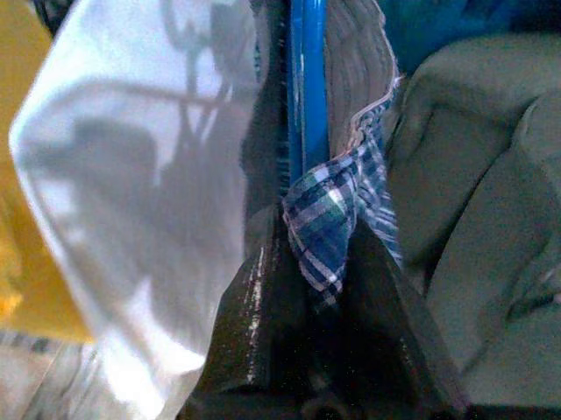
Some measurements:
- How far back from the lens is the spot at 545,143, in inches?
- 17.3 inches
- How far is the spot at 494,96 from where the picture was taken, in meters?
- 0.508 meters
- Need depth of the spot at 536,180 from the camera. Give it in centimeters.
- 44.4 centimeters
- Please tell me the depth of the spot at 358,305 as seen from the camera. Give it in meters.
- 0.066 meters
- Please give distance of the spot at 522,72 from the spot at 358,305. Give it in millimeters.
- 599 millimeters
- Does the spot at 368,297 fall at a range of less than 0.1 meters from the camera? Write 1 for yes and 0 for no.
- 1
